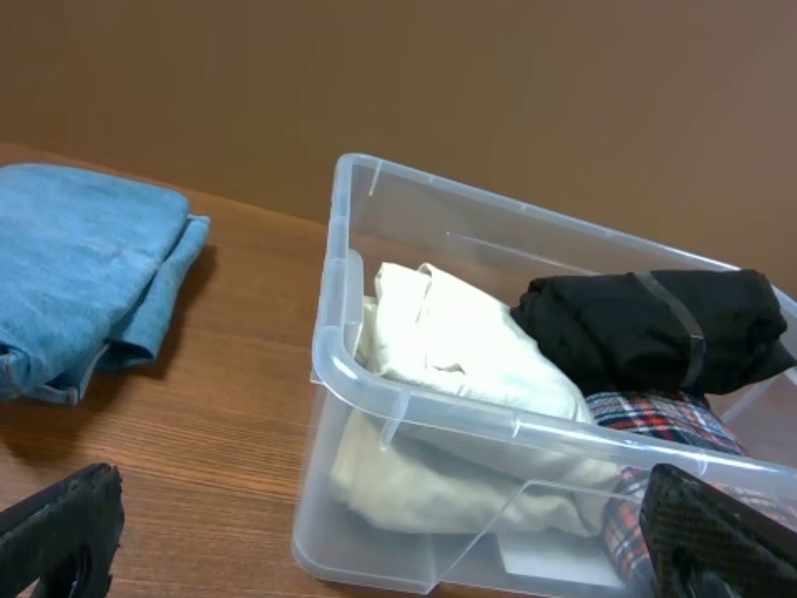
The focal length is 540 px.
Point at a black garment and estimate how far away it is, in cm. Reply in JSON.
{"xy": [608, 331], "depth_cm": 35.7}
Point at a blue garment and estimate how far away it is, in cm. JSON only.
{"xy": [22, 273], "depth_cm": 31.1}
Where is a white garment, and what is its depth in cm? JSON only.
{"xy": [445, 343], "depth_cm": 33.5}
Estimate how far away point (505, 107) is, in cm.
55.3
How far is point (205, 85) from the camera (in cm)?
52.5
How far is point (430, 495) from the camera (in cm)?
22.4
